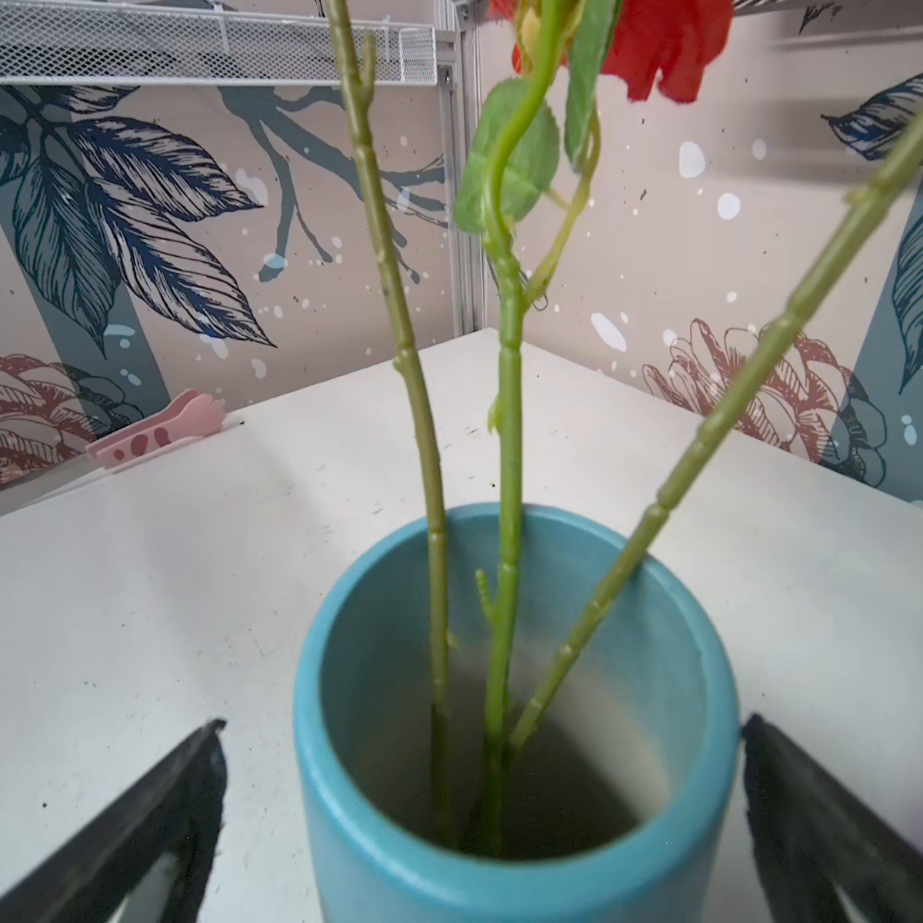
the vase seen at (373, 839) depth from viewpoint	6 centimetres.
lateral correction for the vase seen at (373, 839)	Left.
